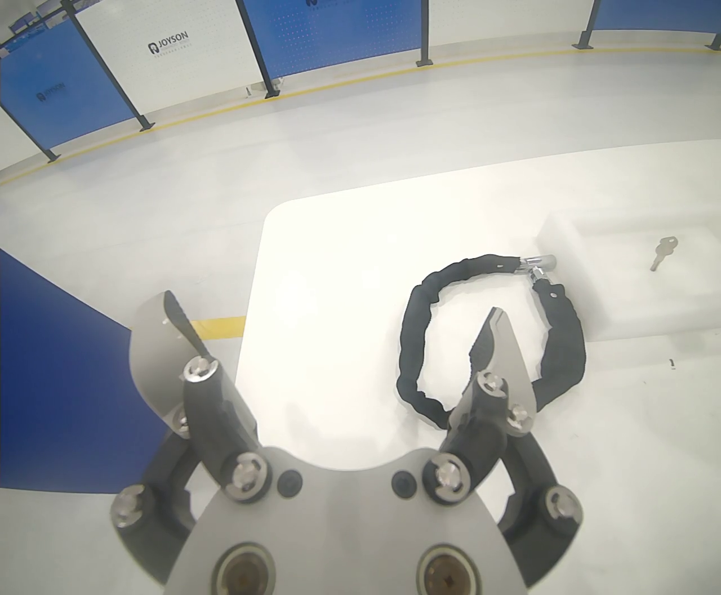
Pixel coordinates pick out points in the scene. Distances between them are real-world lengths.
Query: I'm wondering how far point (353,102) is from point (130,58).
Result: 6.5 feet.
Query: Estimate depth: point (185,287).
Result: 4.4 feet.
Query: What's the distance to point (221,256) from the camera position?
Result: 4.7 feet.
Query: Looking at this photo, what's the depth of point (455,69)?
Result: 7.2 feet.
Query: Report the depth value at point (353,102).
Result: 7.0 feet.
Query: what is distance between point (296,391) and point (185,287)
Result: 4.3 feet.
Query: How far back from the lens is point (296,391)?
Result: 1.0 feet.
